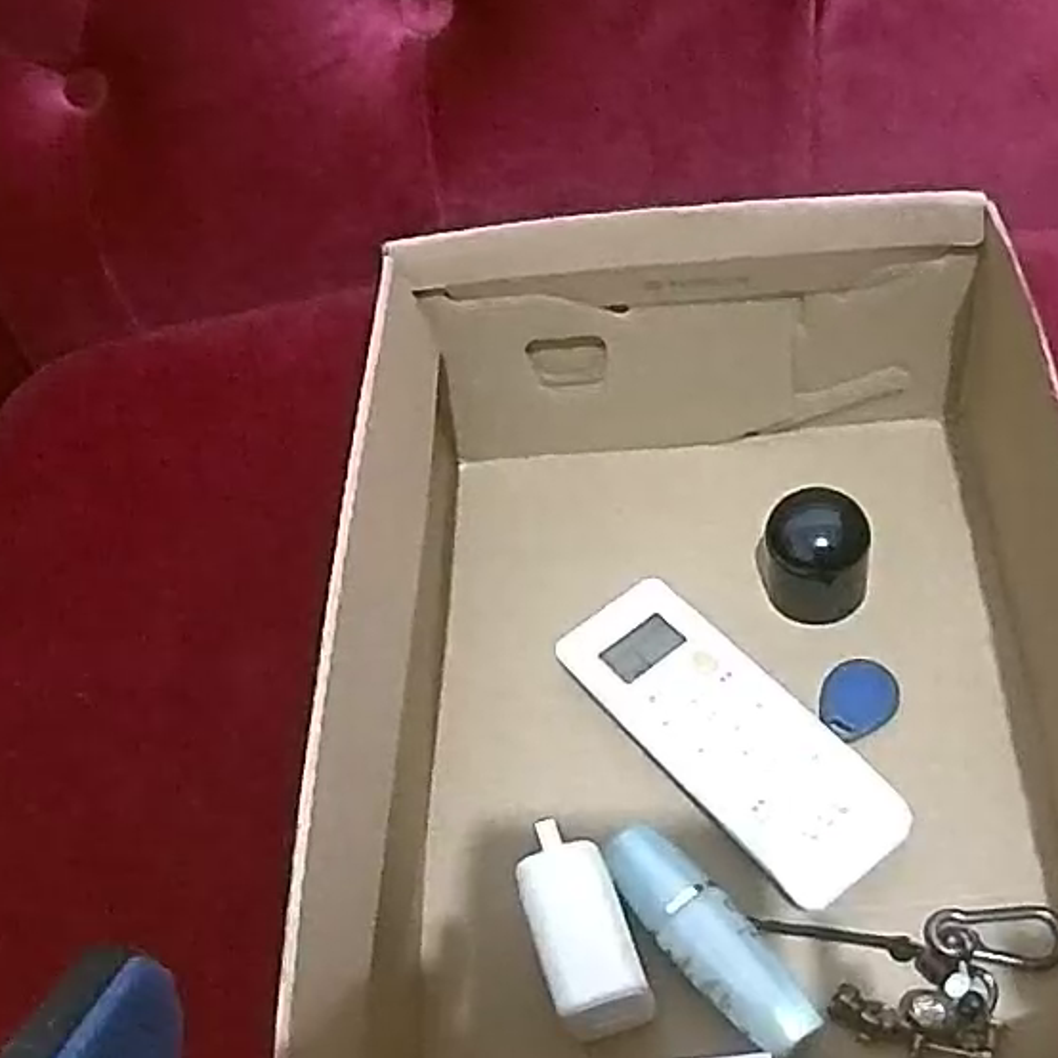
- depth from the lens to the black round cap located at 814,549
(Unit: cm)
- Estimated at 40.0 cm.
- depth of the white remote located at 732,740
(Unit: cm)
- Estimated at 37.8 cm.
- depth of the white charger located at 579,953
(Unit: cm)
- Estimated at 32.2 cm.
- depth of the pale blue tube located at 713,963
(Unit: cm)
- Estimated at 33.8 cm.
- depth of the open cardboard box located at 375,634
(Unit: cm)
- Estimated at 33.4 cm.
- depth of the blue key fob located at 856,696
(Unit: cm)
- Estimated at 40.3 cm.
